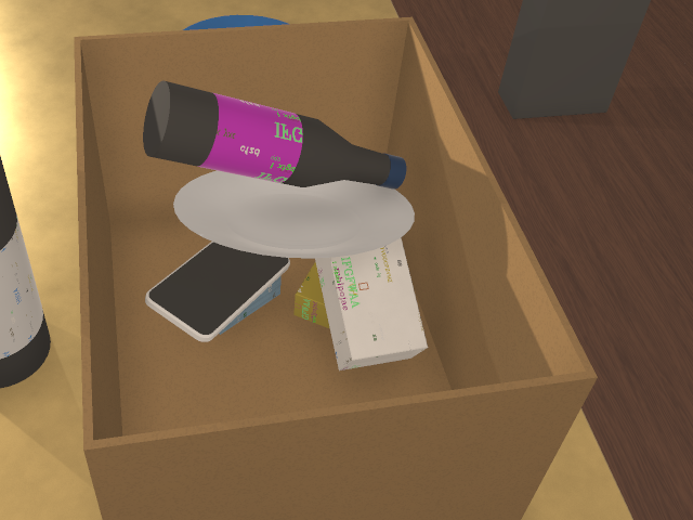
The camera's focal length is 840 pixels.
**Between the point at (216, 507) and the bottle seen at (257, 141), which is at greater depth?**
bottle seen at (257, 141)

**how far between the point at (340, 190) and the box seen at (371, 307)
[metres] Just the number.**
0.126

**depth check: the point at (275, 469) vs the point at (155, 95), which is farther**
point at (155, 95)

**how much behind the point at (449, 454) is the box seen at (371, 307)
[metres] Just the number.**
0.180

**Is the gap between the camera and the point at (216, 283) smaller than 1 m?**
Yep.

